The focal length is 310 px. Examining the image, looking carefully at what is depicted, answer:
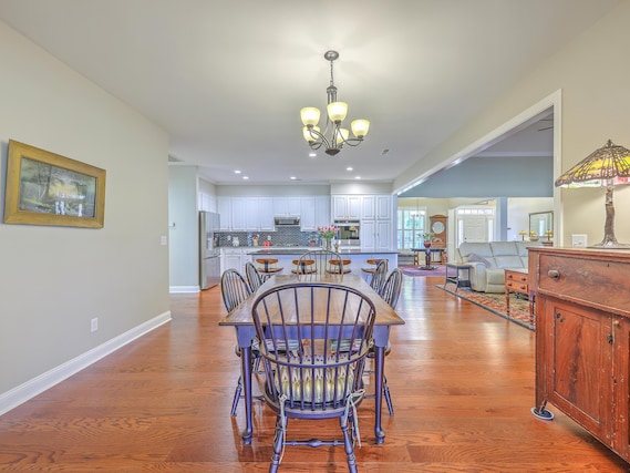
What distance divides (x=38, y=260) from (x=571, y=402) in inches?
139

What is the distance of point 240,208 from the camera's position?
806 cm

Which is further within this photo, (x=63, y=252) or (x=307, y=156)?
(x=307, y=156)

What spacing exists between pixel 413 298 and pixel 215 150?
166 inches

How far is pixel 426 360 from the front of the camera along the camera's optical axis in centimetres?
280

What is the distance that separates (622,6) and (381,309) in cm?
226

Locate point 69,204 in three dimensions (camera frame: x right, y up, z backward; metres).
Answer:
(-2.03, 0.27, -2.57)

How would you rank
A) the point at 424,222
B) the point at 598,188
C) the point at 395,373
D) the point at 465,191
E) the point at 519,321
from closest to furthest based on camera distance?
the point at 598,188
the point at 395,373
the point at 519,321
the point at 465,191
the point at 424,222

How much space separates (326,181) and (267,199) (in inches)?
63.1

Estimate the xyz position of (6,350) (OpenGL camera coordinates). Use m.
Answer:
(-2.04, -0.75, -2.06)

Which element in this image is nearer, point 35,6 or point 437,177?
point 35,6

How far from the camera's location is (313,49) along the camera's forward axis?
2273 millimetres

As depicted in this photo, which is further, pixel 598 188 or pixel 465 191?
pixel 465 191

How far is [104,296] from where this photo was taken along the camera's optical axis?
3.02 metres

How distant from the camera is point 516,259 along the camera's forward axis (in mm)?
6062

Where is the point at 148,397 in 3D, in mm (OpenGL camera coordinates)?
(-1180, -1140, -2207)

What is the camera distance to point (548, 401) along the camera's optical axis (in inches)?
70.5

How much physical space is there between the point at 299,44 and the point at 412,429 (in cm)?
264

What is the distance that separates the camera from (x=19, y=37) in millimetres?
2145

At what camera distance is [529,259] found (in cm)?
188

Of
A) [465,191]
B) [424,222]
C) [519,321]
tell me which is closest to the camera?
[519,321]

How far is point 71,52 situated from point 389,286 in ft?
9.91

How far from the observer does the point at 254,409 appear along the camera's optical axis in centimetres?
205
